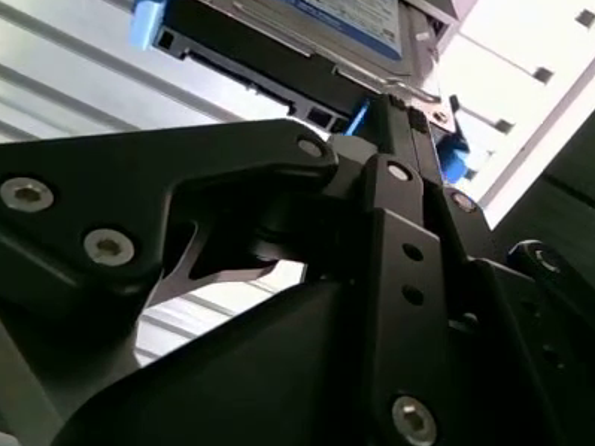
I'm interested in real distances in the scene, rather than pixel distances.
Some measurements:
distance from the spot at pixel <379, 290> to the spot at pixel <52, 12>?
About 331 mm

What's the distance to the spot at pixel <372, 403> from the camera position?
About 66 mm

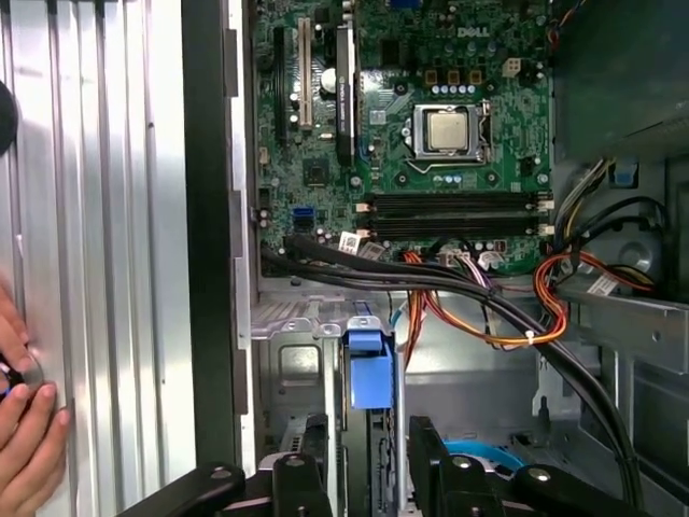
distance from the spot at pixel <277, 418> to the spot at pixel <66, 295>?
About 215 mm

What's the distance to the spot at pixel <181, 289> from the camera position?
About 374 mm

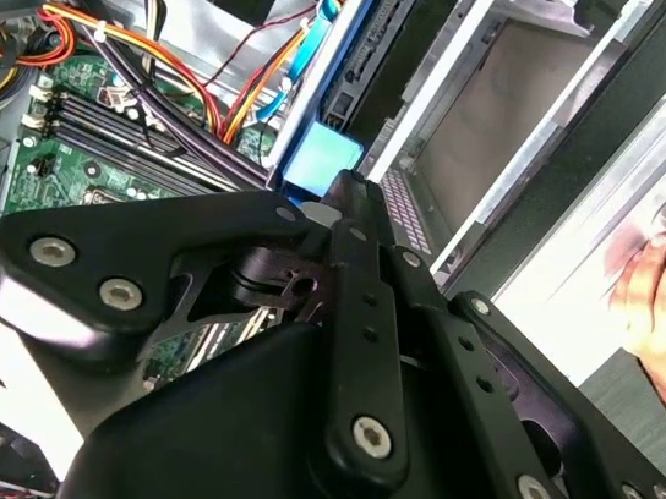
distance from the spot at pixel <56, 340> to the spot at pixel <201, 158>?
About 209 mm

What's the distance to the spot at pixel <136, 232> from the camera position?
About 85 mm

